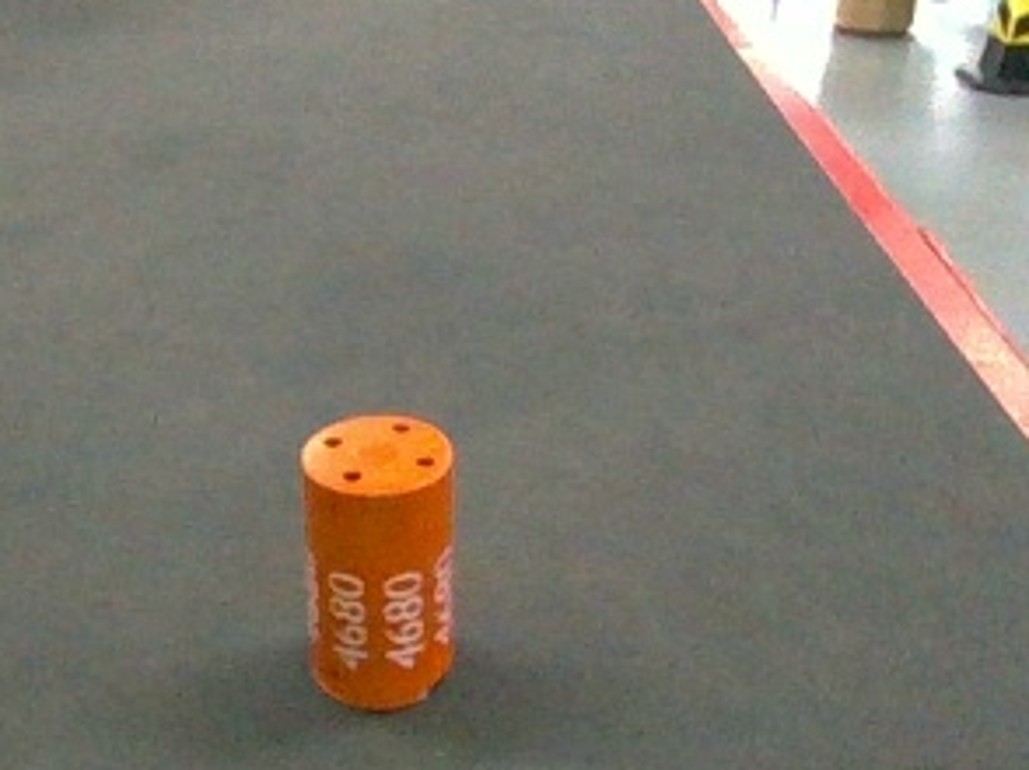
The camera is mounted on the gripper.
[INFO] length estimate for the orange cap: 9 centimeters
[INFO] estimated width of the orange cap: 4 centimeters
[INFO] camera range to the orange cap: 40 centimeters
